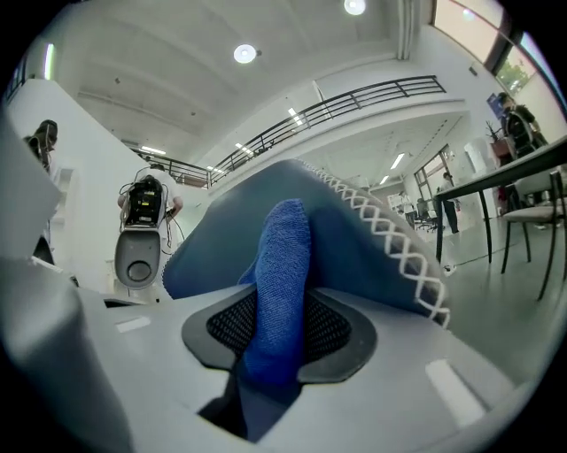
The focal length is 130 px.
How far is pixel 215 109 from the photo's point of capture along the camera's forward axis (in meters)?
3.71

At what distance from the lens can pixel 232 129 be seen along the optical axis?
4034 millimetres

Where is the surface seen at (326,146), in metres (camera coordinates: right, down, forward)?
(0.903, -1.592, 2.486)

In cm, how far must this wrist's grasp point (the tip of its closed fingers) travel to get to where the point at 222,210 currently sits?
18.6

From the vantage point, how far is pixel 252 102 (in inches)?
133.51

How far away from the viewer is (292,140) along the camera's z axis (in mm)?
2680

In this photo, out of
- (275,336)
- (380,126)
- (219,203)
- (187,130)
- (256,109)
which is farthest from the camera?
(187,130)

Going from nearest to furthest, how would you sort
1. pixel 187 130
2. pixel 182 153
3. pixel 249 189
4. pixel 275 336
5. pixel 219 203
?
pixel 275 336 < pixel 249 189 < pixel 219 203 < pixel 187 130 < pixel 182 153

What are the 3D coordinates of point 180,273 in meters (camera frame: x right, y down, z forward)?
(-0.229, 0.114, 0.243)

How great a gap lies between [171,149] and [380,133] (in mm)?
8208

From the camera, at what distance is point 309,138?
254.1 centimetres

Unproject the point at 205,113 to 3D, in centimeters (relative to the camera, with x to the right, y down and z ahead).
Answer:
(-295.5, -419.5, 383.8)

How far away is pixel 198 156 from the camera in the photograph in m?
5.08

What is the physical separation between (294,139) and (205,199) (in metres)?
3.44

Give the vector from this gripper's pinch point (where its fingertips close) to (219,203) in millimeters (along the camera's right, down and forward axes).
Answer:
(-126, -94, 155)

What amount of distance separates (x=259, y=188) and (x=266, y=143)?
3.80 m

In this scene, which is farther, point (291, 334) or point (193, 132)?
point (193, 132)

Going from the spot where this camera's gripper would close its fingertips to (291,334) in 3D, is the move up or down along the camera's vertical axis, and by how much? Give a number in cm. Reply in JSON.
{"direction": "down", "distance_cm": 2.5}

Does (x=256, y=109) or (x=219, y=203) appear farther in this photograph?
(x=256, y=109)

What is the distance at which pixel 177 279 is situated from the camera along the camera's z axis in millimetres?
243

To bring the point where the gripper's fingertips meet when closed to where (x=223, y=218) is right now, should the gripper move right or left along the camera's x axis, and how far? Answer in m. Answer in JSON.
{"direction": "left", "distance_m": 0.099}

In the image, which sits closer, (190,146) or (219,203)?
(219,203)

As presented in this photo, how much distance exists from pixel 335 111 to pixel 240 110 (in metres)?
3.15

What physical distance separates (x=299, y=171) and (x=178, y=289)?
0.35 m

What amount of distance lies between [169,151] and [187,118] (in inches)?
89.46

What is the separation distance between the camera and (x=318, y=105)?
2585mm

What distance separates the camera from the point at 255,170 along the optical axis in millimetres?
3236
